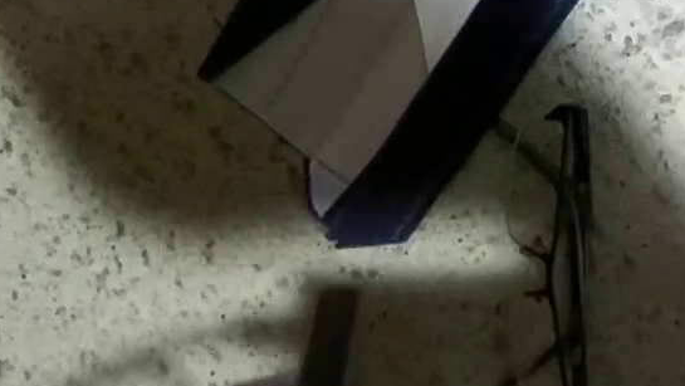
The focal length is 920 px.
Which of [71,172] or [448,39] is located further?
[71,172]

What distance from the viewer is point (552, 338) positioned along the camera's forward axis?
393mm

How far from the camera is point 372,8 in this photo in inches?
15.81

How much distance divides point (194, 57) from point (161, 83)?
0.022 metres

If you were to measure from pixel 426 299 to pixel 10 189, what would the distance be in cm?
23.1

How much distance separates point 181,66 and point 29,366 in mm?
191

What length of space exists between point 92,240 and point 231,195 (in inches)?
3.38

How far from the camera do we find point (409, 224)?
406 millimetres

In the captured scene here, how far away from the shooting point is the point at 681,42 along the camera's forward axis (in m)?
0.355

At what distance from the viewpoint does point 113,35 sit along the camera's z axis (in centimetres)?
45.9

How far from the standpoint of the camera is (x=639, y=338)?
37.9 centimetres

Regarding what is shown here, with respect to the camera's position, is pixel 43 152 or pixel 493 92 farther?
pixel 43 152

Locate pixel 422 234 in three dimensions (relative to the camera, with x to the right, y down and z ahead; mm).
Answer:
(36, 19, 411)

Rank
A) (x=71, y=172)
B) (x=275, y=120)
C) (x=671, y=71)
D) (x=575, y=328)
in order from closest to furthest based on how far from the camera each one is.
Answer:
(x=671, y=71) < (x=575, y=328) < (x=275, y=120) < (x=71, y=172)

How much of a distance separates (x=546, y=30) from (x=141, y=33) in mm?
197

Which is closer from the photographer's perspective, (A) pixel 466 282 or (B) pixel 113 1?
(A) pixel 466 282

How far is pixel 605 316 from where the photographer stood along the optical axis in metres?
0.383

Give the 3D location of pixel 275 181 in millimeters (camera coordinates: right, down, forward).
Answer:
(-30, -5, 436)

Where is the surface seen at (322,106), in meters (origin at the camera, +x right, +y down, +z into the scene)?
(-0.008, -0.039, 0.418)

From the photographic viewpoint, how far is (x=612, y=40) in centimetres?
36.6

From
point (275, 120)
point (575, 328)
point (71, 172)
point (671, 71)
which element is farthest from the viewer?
point (71, 172)

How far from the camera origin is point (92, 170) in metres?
0.477

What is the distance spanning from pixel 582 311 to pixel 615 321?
0.57 inches
